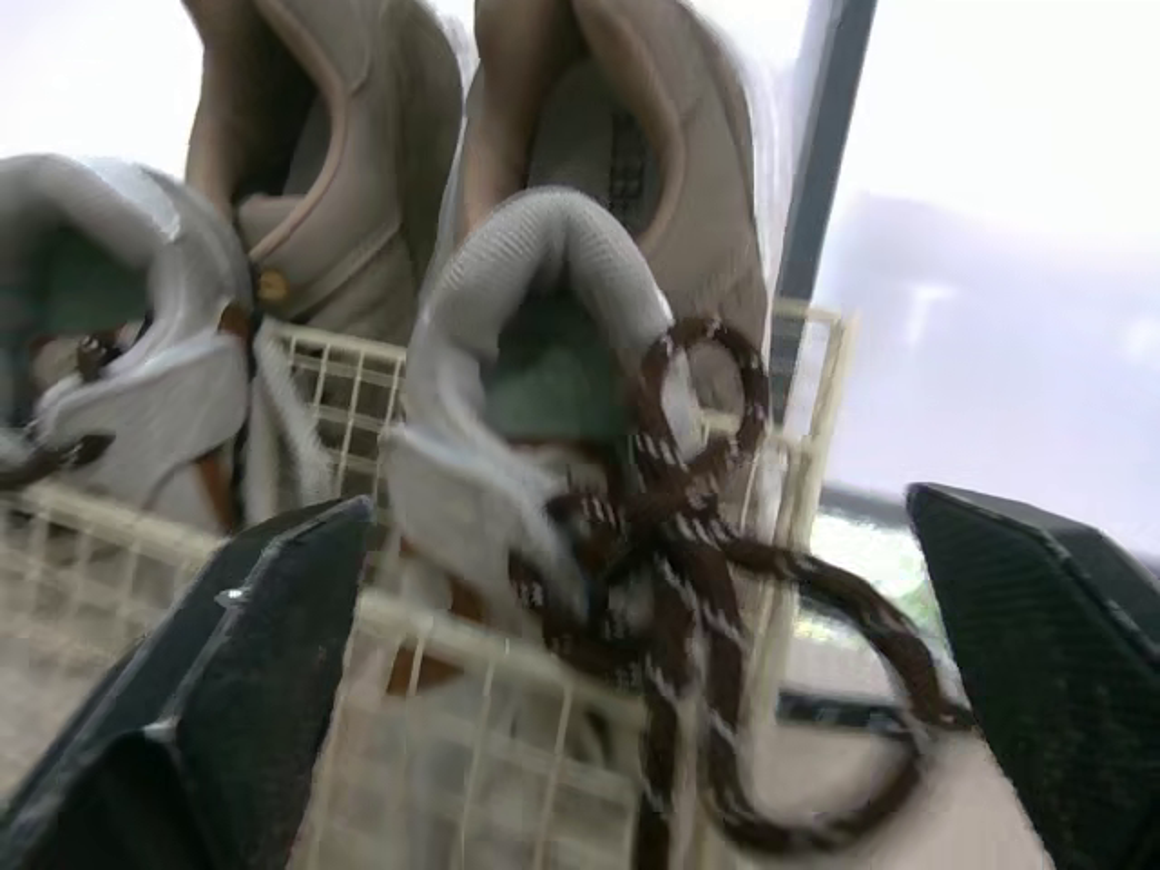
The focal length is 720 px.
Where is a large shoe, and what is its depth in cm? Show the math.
Position in the image: (609, 100)
Endpoints: (465, 132), (753, 179)
Apparent size = sqrt((753 - 465)**2 + (179 - 132)**2) = 292 px
Real size ~ 7.8 cm
Depth = focal length * real size / apparent size = 720 * 7.8 / 292 = 19.2 cm
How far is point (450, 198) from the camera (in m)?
0.207
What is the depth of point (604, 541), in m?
0.115
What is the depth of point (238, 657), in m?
0.066
